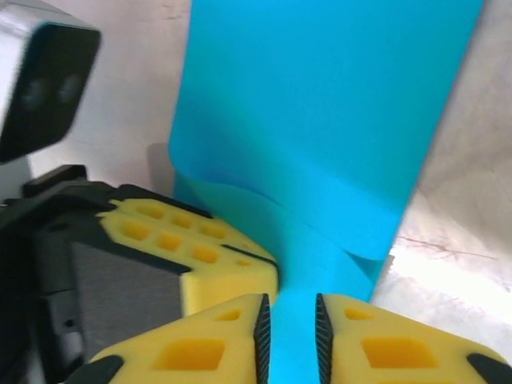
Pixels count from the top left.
Query: Figure out if the end effector must move up or down in its own image frame to point at the teal paper at x=329, y=30.
Result: up
Query: To get my fingers lined up with the teal paper at x=329, y=30, which way and how far do I move sideways?
Result: right: 1.1 cm
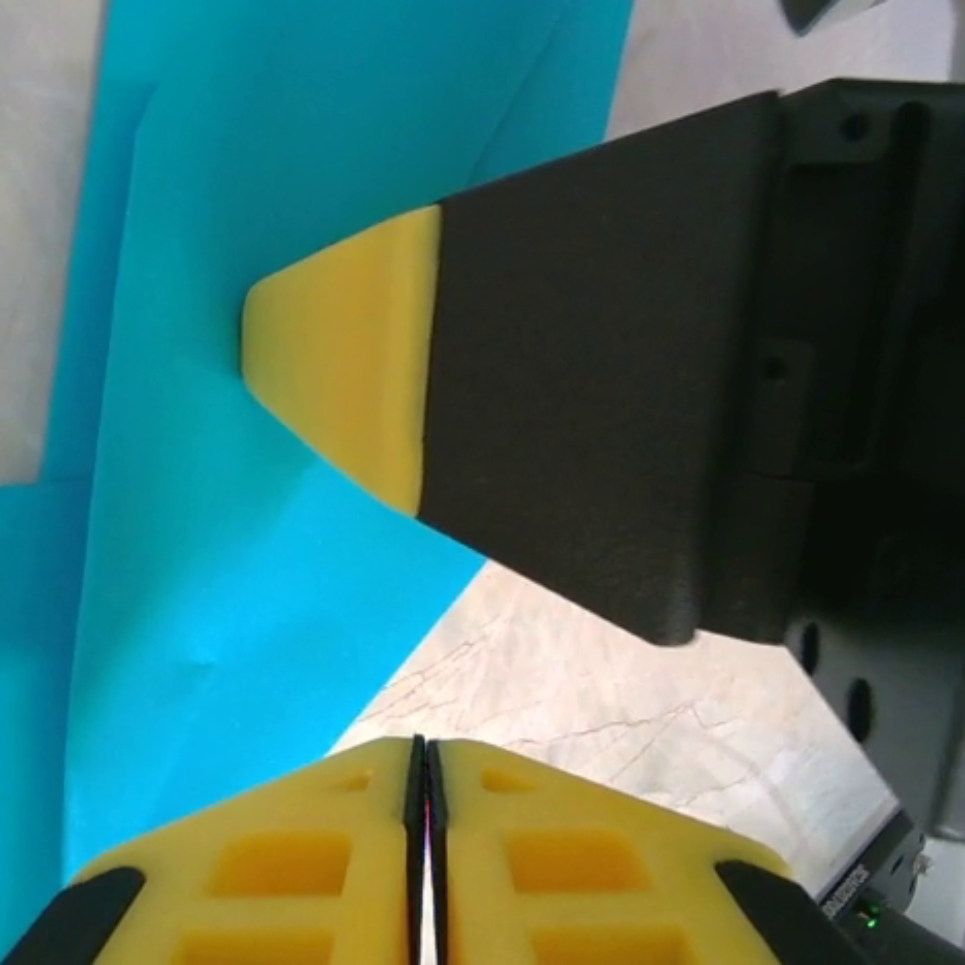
Query: To get my fingers lined up with the teal-blue paper at x=258, y=594, which way and how far do I move sideways?
Result: left: 2.7 cm
